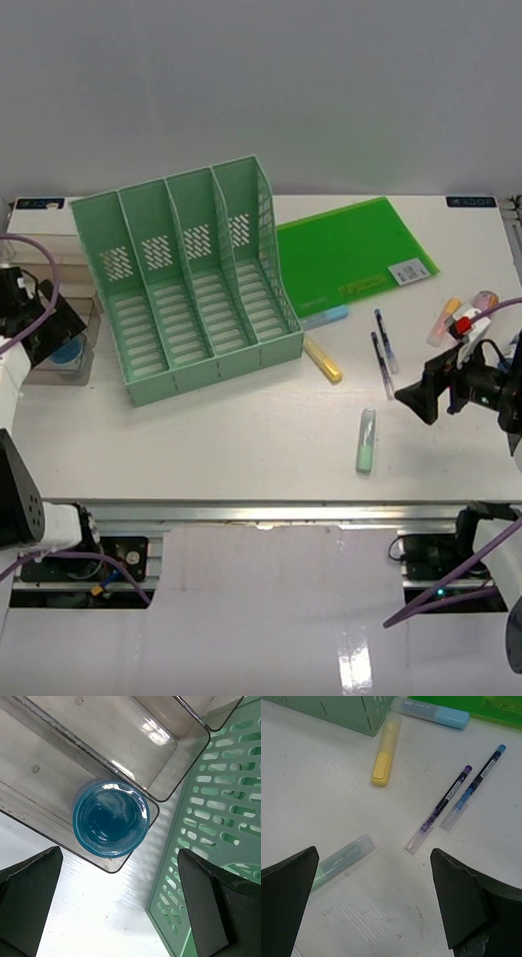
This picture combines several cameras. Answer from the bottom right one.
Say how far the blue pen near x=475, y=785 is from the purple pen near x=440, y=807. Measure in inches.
About 2.2 in, straight-line.

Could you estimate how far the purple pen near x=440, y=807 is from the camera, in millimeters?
Approximately 277 mm.

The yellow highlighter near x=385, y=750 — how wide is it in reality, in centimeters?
Around 2.4 cm across.

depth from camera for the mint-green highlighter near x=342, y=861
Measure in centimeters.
About 27.8 cm from the camera.

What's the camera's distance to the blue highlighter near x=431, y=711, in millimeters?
It's roughly 307 mm from the lens.

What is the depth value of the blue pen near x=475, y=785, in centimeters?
Approximately 27.8 cm.

